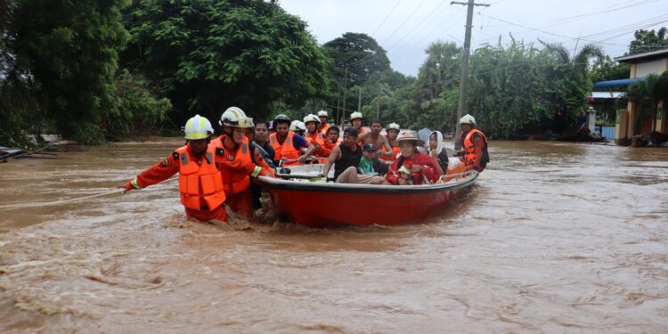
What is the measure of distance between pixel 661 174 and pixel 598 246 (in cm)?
893

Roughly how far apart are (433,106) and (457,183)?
32.1 m

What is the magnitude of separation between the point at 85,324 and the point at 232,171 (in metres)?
2.95

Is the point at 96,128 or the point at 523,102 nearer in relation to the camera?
the point at 96,128

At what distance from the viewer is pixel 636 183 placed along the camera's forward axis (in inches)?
474

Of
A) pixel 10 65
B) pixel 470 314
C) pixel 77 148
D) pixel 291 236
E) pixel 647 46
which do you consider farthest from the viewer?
pixel 647 46

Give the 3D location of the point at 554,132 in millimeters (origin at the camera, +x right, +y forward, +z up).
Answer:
(12749, 33969, 2009)

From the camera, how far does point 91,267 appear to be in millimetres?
4902

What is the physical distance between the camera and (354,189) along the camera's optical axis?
6.25m

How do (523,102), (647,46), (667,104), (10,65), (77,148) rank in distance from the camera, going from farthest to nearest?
(647,46), (523,102), (667,104), (77,148), (10,65)

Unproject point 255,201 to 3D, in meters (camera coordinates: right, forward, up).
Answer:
(-0.99, 7.39, -0.44)

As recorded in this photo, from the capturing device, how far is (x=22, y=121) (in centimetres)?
1609

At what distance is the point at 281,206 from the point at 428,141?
3.86 meters

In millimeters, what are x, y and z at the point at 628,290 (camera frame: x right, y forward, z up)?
(2379, 4746, -1000)

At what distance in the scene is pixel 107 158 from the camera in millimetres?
16062

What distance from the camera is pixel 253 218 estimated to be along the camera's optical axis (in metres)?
6.96

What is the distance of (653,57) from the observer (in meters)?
25.3

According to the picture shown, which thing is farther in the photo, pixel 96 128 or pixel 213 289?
pixel 96 128

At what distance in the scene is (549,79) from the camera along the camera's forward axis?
31.7 meters

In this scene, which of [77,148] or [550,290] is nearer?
[550,290]

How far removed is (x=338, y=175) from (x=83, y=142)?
610 inches

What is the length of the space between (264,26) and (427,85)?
744 inches

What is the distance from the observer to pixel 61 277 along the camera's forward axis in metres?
4.56
